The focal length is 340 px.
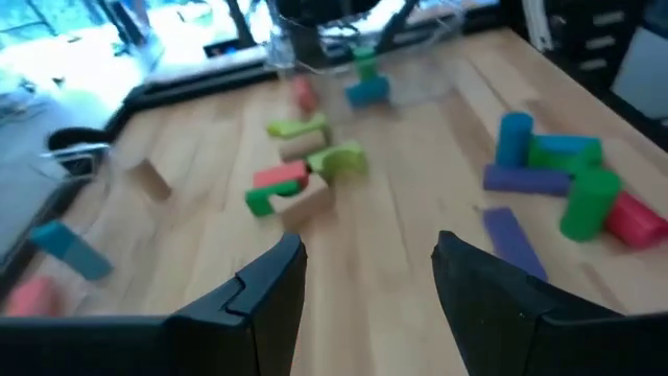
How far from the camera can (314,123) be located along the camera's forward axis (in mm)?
447

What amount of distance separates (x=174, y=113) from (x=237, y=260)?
0.40 m

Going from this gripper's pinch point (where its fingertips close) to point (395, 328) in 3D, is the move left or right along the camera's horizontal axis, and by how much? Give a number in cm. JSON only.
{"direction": "right", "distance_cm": 3.6}

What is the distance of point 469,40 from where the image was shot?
0.59 metres

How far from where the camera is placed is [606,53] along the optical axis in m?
0.63

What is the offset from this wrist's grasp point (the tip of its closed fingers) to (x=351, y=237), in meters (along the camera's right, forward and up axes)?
(0.004, 0.231, -0.027)

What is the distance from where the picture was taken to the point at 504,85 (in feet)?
1.54

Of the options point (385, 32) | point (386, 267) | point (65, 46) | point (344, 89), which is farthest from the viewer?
point (65, 46)

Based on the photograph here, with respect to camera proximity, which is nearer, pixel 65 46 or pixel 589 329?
pixel 589 329

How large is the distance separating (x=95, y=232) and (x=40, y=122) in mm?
3328

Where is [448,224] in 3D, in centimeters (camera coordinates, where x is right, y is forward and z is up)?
(10.7, 32.7, -3.2)

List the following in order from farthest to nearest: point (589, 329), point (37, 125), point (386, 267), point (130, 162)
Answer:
point (37, 125)
point (130, 162)
point (386, 267)
point (589, 329)

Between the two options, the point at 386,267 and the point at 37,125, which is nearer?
the point at 386,267

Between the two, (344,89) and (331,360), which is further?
(344,89)

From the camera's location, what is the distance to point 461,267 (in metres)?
0.08

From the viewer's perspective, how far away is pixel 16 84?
10.695 feet

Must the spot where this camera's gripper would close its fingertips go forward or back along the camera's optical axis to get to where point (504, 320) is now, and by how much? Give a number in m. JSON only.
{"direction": "back", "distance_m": 0.042}

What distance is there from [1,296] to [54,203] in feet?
0.46

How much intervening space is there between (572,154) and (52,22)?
4.96 m

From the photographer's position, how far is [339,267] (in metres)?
0.32

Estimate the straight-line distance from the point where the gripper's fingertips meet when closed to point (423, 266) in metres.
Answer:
0.21

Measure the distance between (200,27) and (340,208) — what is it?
13.417 feet

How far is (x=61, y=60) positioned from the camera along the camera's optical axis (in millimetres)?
3695

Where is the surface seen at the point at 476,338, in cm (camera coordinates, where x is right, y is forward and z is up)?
(3.3, 7.9, -3.5)

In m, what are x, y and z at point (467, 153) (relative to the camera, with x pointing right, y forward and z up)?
(0.150, 0.391, 0.044)

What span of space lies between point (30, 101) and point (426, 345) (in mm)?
4324

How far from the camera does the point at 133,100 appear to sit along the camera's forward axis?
2.154ft
